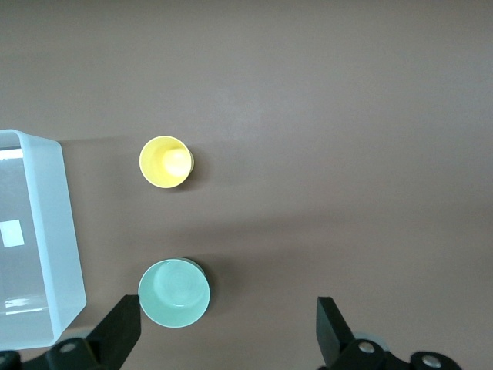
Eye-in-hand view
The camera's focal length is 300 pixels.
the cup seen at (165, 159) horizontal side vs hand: left
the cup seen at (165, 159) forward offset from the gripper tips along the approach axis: 36 cm
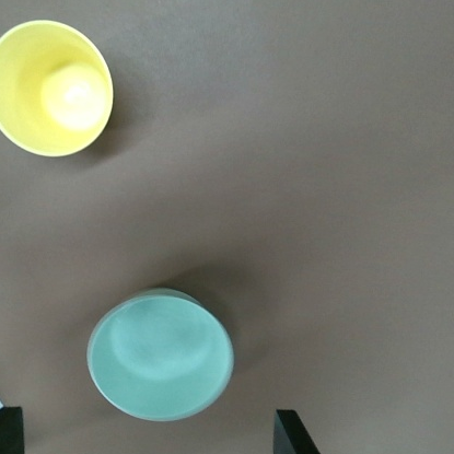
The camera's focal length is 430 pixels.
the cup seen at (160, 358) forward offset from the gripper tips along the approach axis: 24 cm
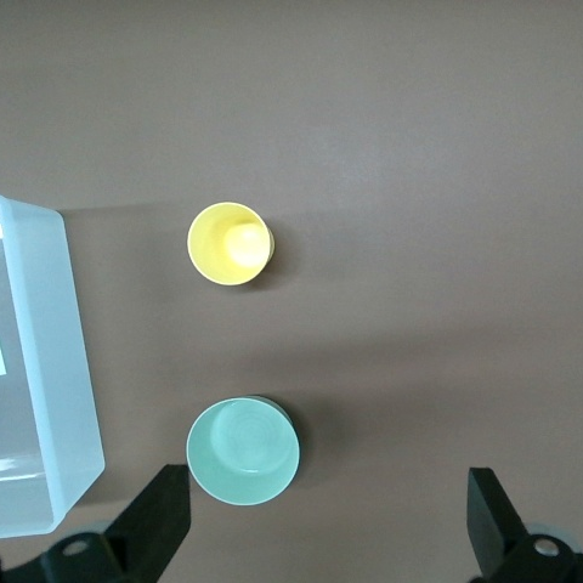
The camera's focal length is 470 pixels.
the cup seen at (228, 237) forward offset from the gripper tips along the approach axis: 36 cm
